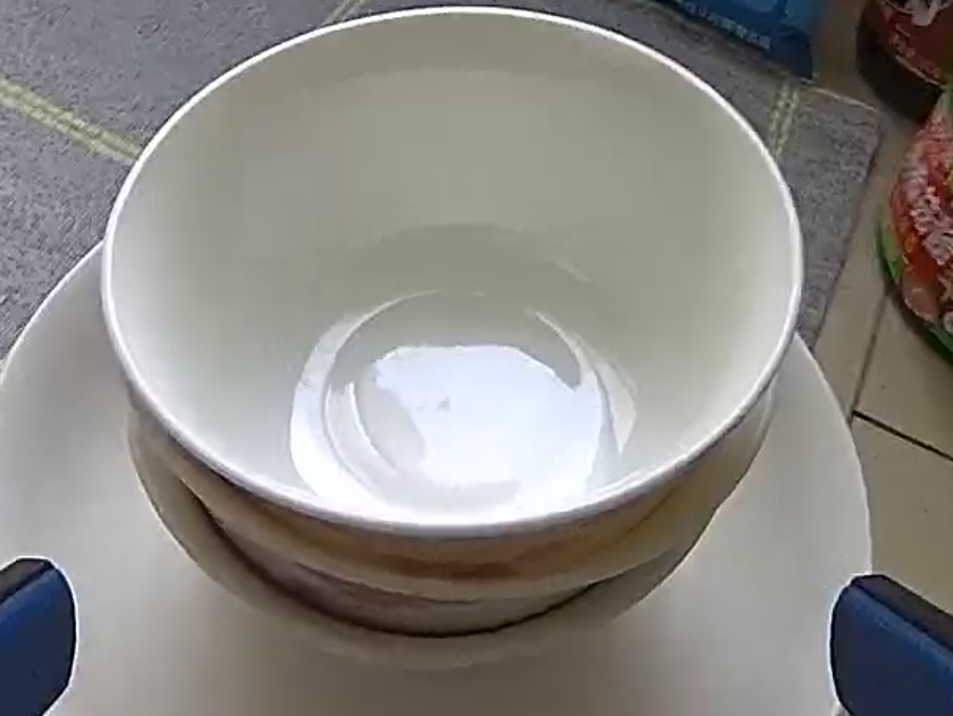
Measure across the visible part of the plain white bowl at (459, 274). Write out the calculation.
True size ≈ 10.6 cm
Edge pixels: (102, 273), (801, 273)
Size in pixels = 801 - 102 = 699 px
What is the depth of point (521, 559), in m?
0.154
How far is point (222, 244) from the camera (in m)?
0.205
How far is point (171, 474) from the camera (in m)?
0.171
